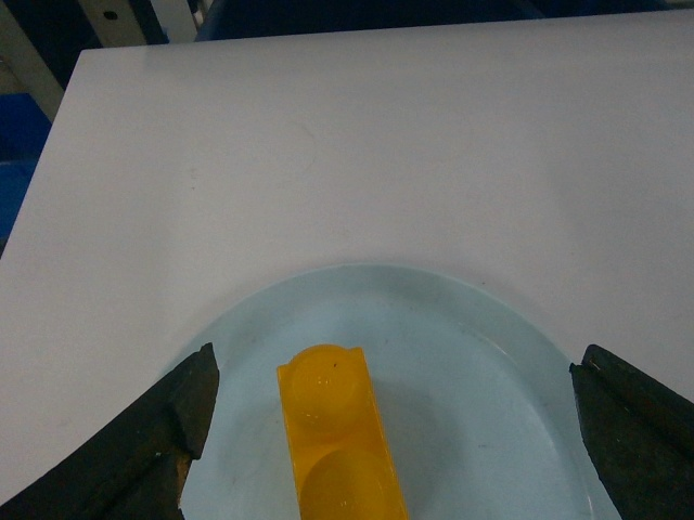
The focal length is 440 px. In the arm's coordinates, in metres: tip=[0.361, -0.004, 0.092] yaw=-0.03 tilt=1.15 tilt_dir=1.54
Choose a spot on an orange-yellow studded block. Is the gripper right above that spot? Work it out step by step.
Orange-yellow studded block: at (337, 432)
Going straight down, the gripper lands at: (391, 426)
Gap right in the picture ≈ -0.015 m
Gap up in the picture ≈ -0.004 m
Picture right, in the arm's axes = (cos(yaw), sin(yaw)) = (cos(-0.03), sin(-0.03)) = (1.000, -0.030)
Picture up, in the arm's axes = (-sin(yaw), cos(yaw)) = (0.030, 1.000)
Move = gap right × picture right + gap up × picture up = -0.015 × (1.000, -0.030) + (-0.004) × (0.030, 1.000) = (-0.015, -0.004) m
Goal = tip + move = (0.361, -0.004) + (-0.015, -0.004) = (0.346, -0.008) m
Length of the move = √((-0.015)² + (-0.004)²) = 0.016 m
Lined up (within 0.02 m)? 0.016 < 0.02, so yes
